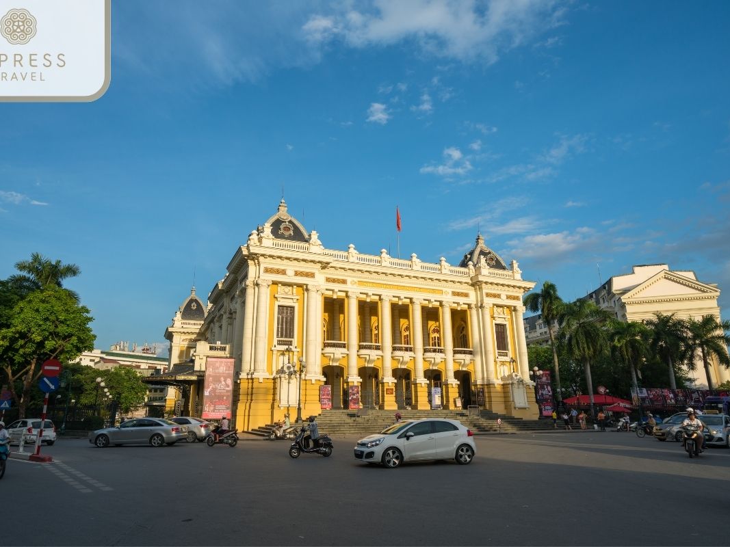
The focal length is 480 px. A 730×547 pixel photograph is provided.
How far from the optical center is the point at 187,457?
55.7ft

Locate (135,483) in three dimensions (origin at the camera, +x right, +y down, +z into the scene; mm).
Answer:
(-5116, 4684, 10603)

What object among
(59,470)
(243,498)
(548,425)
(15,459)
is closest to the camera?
(243,498)

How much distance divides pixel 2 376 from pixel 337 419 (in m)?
33.9

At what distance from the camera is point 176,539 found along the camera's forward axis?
5.97m

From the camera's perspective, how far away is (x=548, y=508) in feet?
25.9

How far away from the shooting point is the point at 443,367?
39661mm

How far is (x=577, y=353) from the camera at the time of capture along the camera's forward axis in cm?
4256

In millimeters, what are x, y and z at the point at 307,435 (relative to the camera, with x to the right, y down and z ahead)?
(-2071, 5851, 17210)

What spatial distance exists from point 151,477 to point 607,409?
41.5 m

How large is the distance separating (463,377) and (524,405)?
5.77 m

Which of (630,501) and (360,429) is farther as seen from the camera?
(360,429)

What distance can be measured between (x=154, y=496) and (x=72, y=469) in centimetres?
614

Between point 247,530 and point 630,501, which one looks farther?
point 630,501

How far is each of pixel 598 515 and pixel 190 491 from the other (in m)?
7.27

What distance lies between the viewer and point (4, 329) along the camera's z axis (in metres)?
32.3

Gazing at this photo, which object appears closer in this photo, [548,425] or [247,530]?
[247,530]

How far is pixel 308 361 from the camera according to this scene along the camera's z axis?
33425mm

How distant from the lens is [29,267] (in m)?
37.3

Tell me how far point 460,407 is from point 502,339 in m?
7.44

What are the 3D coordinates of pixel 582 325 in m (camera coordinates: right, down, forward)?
(19.28, 4.67, 42.95)

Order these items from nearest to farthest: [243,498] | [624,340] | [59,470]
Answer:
[243,498] < [59,470] < [624,340]

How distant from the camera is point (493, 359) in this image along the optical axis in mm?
40339
